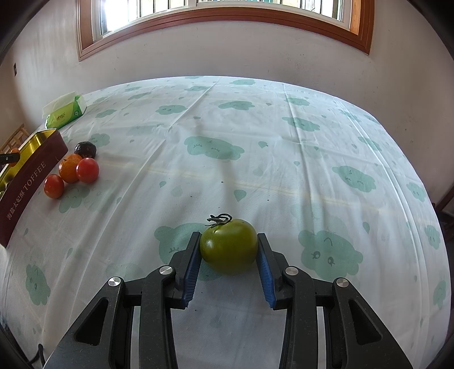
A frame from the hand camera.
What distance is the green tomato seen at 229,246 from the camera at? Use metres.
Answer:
Approximately 0.096 metres.
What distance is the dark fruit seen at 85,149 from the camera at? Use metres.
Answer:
Approximately 0.174 metres.
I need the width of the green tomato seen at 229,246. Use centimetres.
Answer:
About 3.5 centimetres across.
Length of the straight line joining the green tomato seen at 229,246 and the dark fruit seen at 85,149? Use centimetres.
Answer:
The distance is about 22.7 centimetres.
